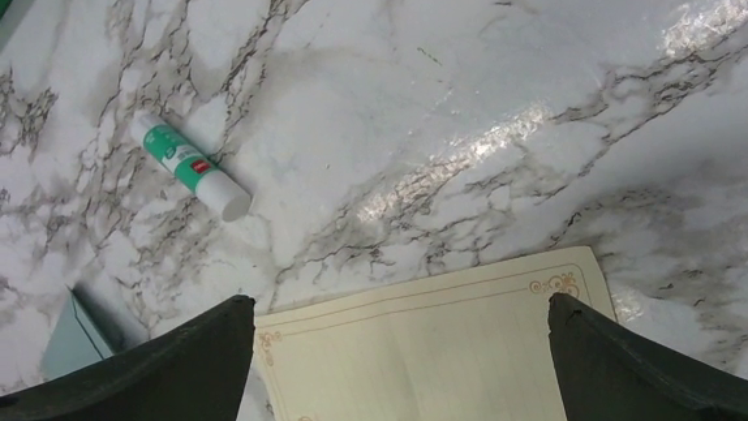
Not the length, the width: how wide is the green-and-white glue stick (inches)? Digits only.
0.8
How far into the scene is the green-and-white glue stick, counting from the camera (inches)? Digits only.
10.8
